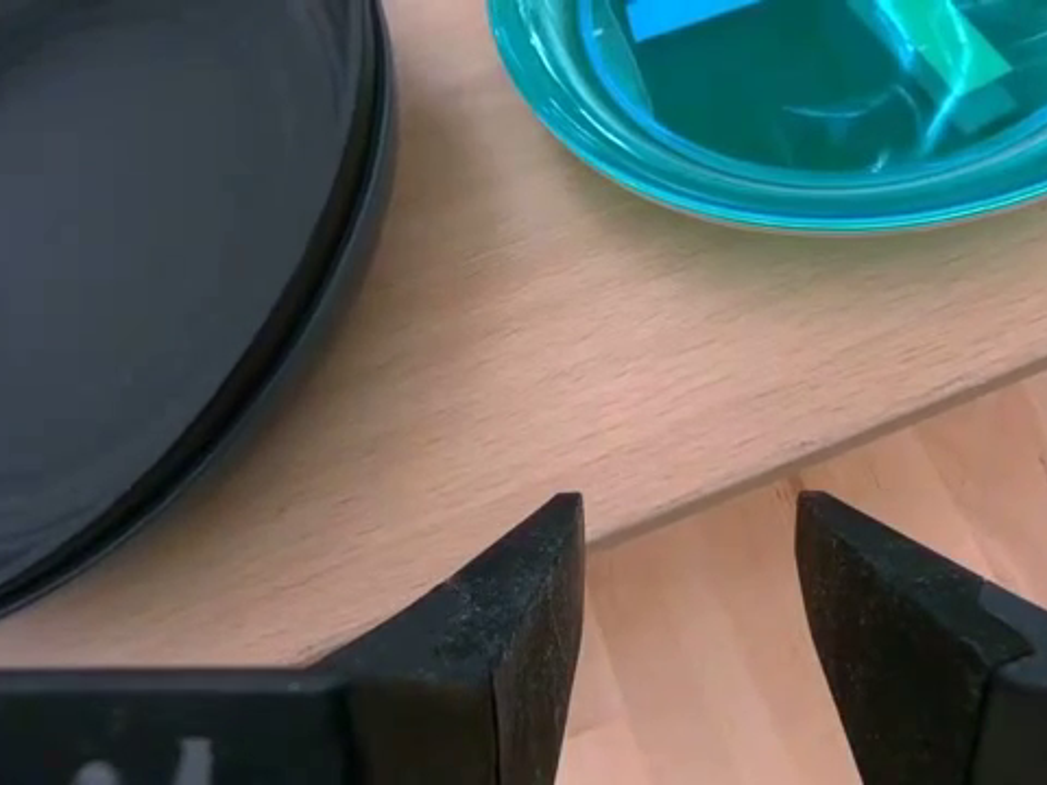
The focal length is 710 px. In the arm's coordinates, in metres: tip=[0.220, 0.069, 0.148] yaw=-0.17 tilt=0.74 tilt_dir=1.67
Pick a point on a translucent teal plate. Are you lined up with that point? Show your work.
Translucent teal plate: at (795, 116)
Spot straight below the gripper: (763, 595)
Gap right in the image ~ 0.021 m
Gap up in the image ~ 0.087 m
Image right, in the arm's axes = (cos(yaw), sin(yaw)) = (cos(-0.17), sin(-0.17)) = (0.986, -0.169)
Image up, in the arm's axes = (-sin(yaw), cos(yaw)) = (0.169, 0.986)
Move = gap right * image right + gap up * image up = 0.021 * (0.986, -0.169) + 0.087 * (0.169, 0.986) = (0.035, 0.082) m
New position = tip + move = (0.220, 0.069) + (0.035, 0.082) = (0.255, 0.151) m
Length of the move = sqrt(0.035**2 + 0.082**2) = 0.089 m
Lined up (within 0.02 m)? 0.089 >= 0.02, so no
